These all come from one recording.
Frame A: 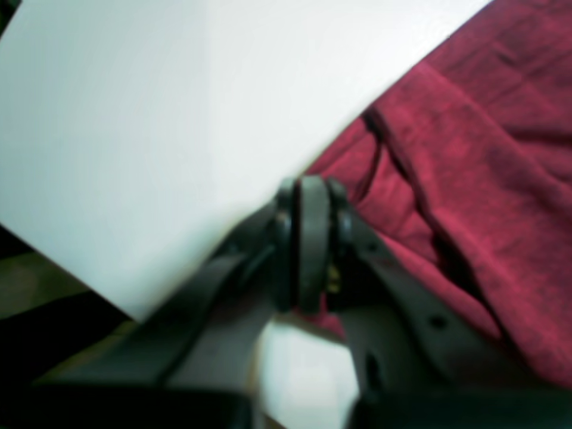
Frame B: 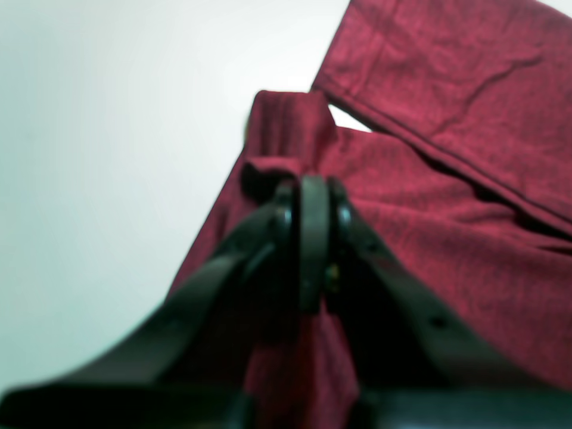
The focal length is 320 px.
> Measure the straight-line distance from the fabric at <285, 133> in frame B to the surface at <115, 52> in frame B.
About 0.09 m.
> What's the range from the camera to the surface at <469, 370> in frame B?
About 0.05 m.
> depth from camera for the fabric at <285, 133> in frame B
I'd estimate 0.14 m.
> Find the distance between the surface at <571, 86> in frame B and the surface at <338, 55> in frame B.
Close to 0.12 m.
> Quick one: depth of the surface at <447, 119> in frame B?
0.15 m.
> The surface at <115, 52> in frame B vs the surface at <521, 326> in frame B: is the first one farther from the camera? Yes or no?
Yes.
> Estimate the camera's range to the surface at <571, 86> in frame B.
Its depth is about 0.16 m.
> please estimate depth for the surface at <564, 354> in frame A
That's 0.13 m.
